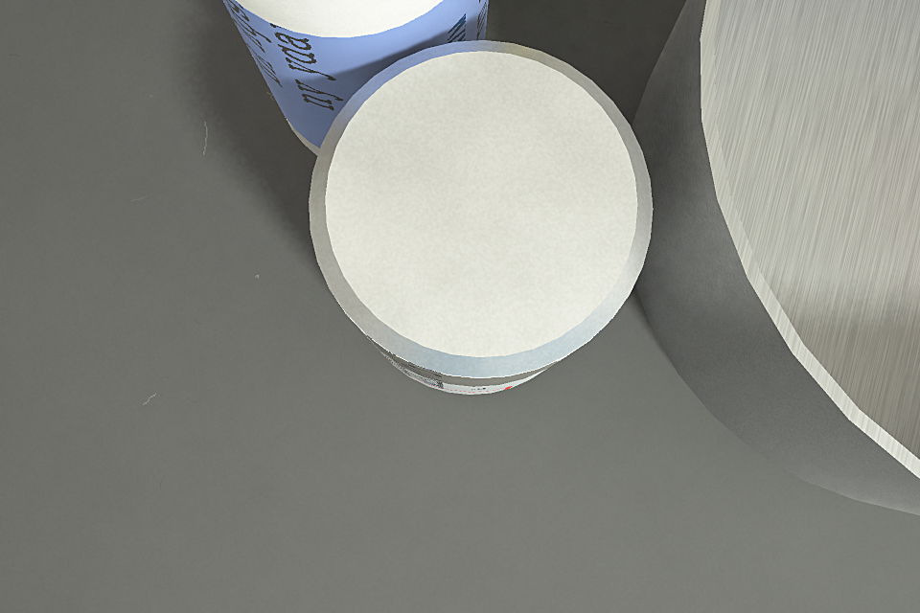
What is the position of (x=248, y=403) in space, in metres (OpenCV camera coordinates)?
(-0.066, 0.030, 0.319)

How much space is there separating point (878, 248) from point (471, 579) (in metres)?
0.165

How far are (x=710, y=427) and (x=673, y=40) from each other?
12.3 centimetres

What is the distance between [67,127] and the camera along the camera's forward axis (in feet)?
1.081

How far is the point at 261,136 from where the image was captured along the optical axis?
0.330 meters

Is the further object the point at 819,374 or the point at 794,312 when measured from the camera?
the point at 794,312

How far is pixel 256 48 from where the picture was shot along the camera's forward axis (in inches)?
9.62

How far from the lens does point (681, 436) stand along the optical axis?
0.319m

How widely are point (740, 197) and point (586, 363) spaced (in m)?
0.072

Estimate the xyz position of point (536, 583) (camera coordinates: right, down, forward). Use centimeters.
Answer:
(2.3, 8.5, 31.4)

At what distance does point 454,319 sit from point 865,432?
86mm

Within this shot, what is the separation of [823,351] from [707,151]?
0.432 feet

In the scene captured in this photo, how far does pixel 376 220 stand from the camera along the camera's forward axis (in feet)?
0.705

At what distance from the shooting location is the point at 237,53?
33.3 centimetres

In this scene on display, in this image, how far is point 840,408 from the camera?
20.6 centimetres

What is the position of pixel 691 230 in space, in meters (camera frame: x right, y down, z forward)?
(0.054, -0.018, 0.238)

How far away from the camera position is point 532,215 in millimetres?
215

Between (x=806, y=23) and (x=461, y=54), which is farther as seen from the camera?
(x=806, y=23)

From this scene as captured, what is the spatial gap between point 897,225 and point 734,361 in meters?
0.109

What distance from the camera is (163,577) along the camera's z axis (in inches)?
12.32

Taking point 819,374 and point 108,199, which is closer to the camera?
point 819,374
